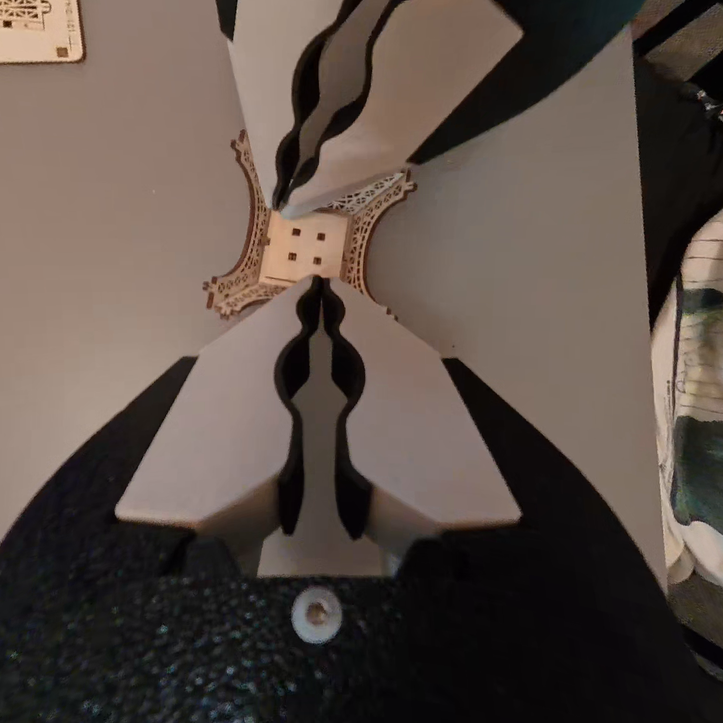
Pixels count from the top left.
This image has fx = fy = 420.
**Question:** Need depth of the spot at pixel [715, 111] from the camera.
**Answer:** 11.5 inches

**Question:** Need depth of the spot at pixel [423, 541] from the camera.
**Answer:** 2.6 inches

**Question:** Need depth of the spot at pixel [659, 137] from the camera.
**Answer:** 11.2 inches

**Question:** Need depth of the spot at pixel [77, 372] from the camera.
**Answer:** 6.5 inches

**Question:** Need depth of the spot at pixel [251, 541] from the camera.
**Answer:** 2.9 inches

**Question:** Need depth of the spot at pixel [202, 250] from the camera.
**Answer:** 6.9 inches

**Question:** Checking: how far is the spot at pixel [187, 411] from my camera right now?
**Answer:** 3.2 inches

